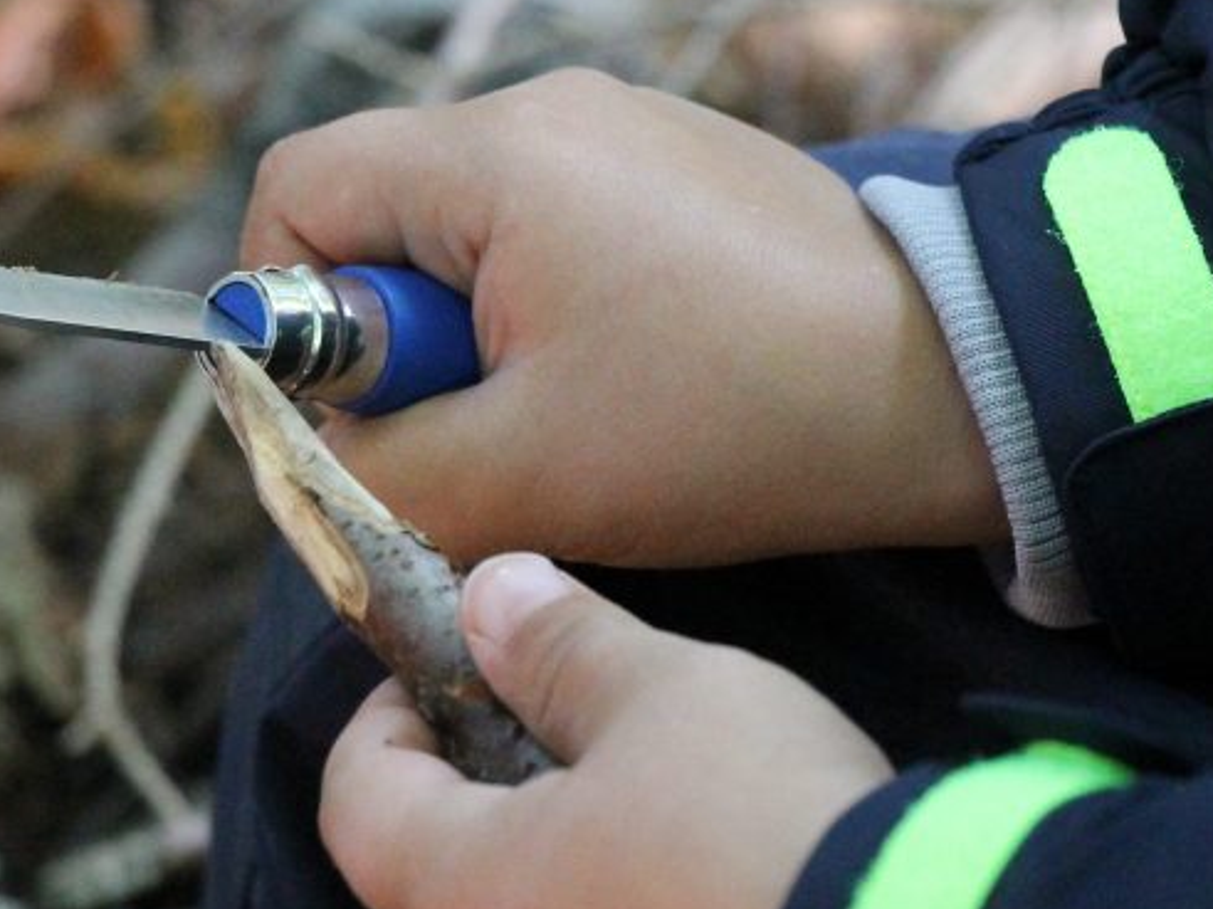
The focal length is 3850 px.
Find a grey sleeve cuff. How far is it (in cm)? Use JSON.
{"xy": [989, 393], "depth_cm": 57.2}
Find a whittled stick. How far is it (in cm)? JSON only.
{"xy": [374, 571], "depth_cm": 53.2}
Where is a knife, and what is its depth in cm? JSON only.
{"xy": [243, 309], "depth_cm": 55.7}
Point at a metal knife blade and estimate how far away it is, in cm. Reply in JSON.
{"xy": [6, 295], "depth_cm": 53.8}
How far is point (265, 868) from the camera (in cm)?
60.5
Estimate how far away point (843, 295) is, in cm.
58.0
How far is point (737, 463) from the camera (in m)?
0.570
